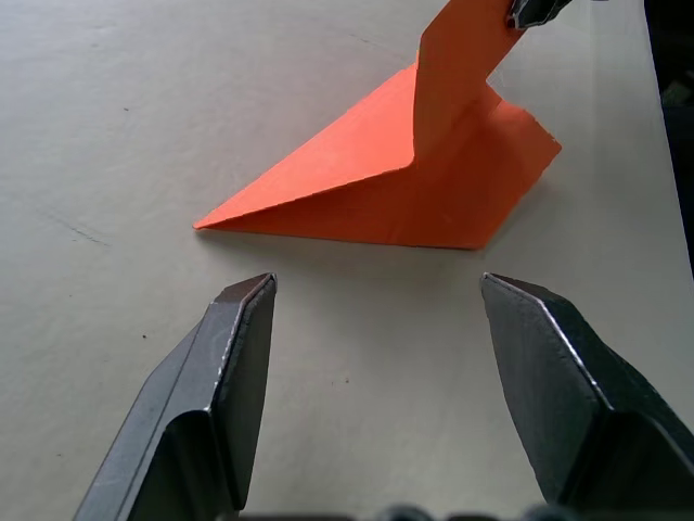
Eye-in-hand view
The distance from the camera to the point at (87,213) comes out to 13.2 centimeters.
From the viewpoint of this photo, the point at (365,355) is 13.3 centimeters away.
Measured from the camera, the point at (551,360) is 6.9 centimeters away.
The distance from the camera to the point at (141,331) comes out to 11.8 centimeters.
